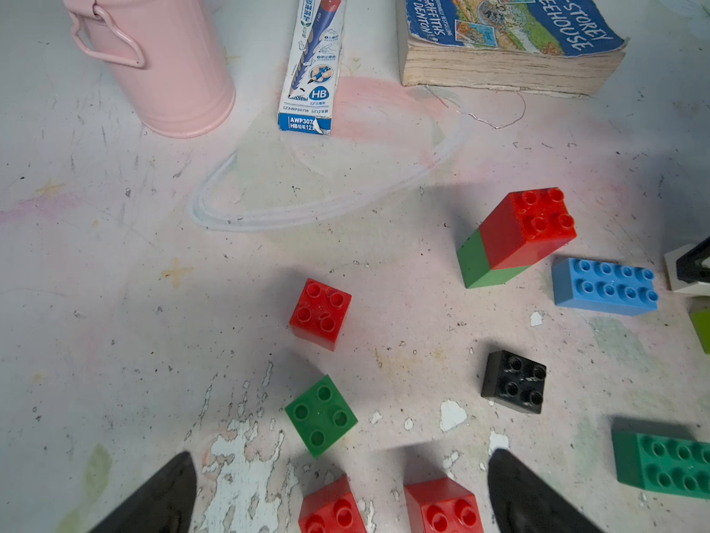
Sweeping the pink cup closer to the lone red brick seen at [320, 313]: fingers go on which side of the pink cup, left or right, in the camera view? Return JSON.
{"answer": "left"}
To push the long green brick seen at [680, 465] off the farther of the photo's left and right edges, which side of it do I poke, left or right? Return JSON.
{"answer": "right"}
Which of the long green brick seen at [680, 465] or the book would a wiper moving downward from the image's top border reach sooner? Return JSON.
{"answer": "the book"}
Taking error as where the robot ended minus where it should be, in image x increasing rightward: if it should be at the book but ended at the lone red brick seen at [320, 313], is the error negative or positive? Return JSON.
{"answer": "negative"}
With the camera looking straight north, which compass direction, west or east, leads from the small green brick seen at [320, 415] toward the book? Return JSON.
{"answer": "east"}
To stop the black brick seen at [513, 381] from being pushed sideways into the small green brick seen at [320, 415], which side of the black brick seen at [513, 381] should a stopper go on, left or right, as the camera sees it? Return JSON.
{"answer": "left"}
